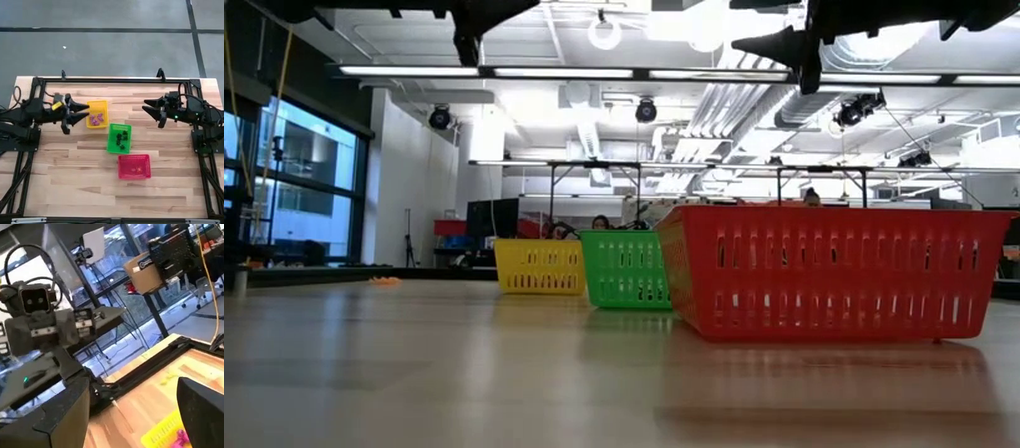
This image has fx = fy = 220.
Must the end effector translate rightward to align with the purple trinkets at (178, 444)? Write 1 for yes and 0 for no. 1
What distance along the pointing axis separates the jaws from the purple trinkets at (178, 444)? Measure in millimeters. 231mm
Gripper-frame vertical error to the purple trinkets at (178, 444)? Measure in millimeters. down: 263mm
